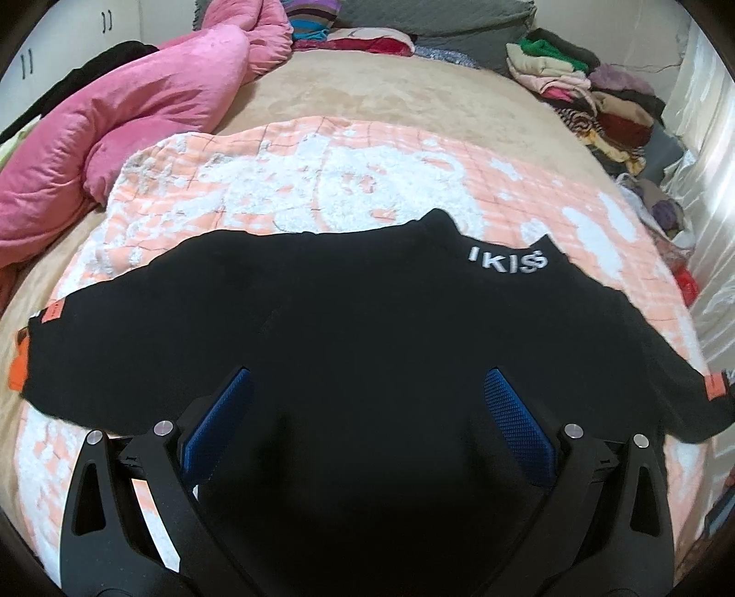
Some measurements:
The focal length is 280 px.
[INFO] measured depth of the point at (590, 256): 287 millimeters
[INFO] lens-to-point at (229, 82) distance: 374 millimeters
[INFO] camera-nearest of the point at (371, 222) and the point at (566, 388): The point at (566, 388)
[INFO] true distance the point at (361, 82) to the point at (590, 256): 674 millimeters
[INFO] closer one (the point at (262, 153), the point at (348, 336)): The point at (348, 336)
